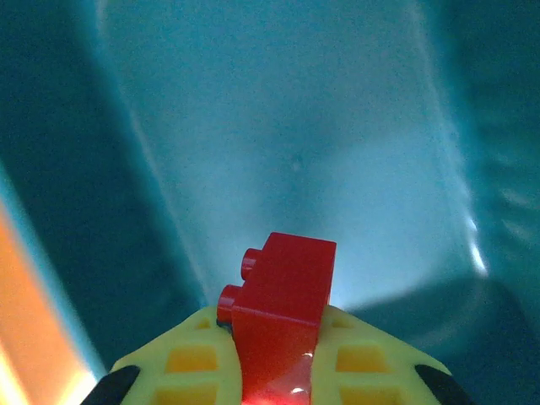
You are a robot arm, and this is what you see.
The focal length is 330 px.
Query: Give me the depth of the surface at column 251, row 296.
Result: 7.4 cm
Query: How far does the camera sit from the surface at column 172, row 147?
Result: 15.0 cm
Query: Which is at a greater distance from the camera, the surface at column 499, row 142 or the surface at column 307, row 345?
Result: The surface at column 499, row 142
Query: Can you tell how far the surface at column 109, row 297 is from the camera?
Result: 11.5 cm
